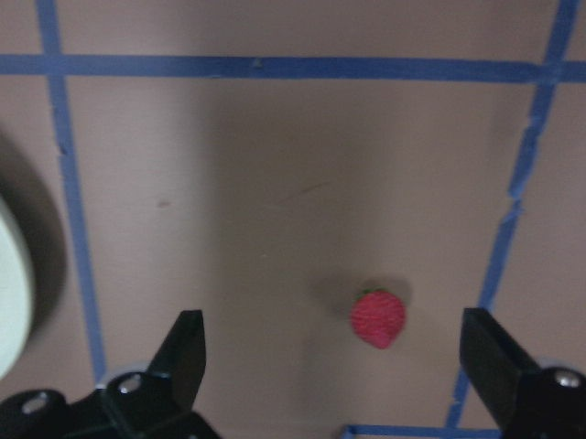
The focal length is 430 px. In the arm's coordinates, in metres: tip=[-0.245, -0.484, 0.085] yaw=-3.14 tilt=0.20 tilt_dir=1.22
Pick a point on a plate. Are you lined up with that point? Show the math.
Plate: pixel (16, 283)
Going straight down, the gripper lands at: (334, 228)
Gap right in the picture ≈ -0.190 m
Gap up in the picture ≈ -0.035 m
Picture right, in the arm's axes = (cos(yaw), sin(yaw)) = (cos(-3.14), sin(-3.14)) = (-1.000, -0.002)
Picture up, in the arm's axes = (-sin(yaw), cos(yaw)) = (0.002, -1.000)
Move = gap right × picture right + gap up × picture up = -0.190 × (-1.000, -0.002) + (-0.035) × (0.002, -1.000) = (0.190, 0.035) m
New position = tip + move = (-0.245, -0.484) + (0.190, 0.035) = (-0.055, -0.449) m
Distance to move = √(0.190² + 0.035²) = 0.193 m
Lined up (within 0.02 m)? 0.193 ≥ 0.02, so no
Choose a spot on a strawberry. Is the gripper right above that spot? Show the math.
Strawberry: pixel (377, 315)
Going straight down, the gripper lands at: (334, 228)
Gap right in the picture ≈ 0.026 m
Gap up in the picture ≈ -0.053 m
Picture right, in the arm's axes = (cos(yaw), sin(yaw)) = (cos(-3.14), sin(-3.14)) = (-1.000, -0.002)
Picture up, in the arm's axes = (-sin(yaw), cos(yaw)) = (0.002, -1.000)
Move = gap right × picture right + gap up × picture up = 0.026 × (-1.000, -0.002) + (-0.053) × (0.002, -1.000) = (-0.026, 0.053) m
New position = tip + move = (-0.245, -0.484) + (-0.026, 0.053) = (-0.271, -0.431) m
Distance to move = √((-0.026)² + 0.053²) = 0.059 m
Lined up (within 0.02 m)? 0.059 ≥ 0.02, so no
